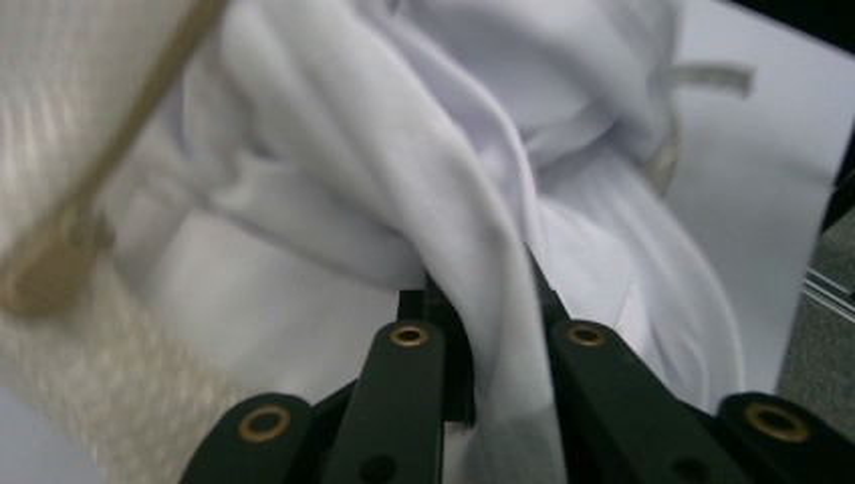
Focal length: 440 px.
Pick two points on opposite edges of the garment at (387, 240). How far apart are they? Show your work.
Real span ≈ 20.9 cm
Endpoints: (119, 240), (690, 240)
Span in the image = 690 - 119 = 571 px
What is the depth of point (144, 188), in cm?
15.9
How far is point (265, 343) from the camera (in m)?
0.128
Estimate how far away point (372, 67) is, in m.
0.092
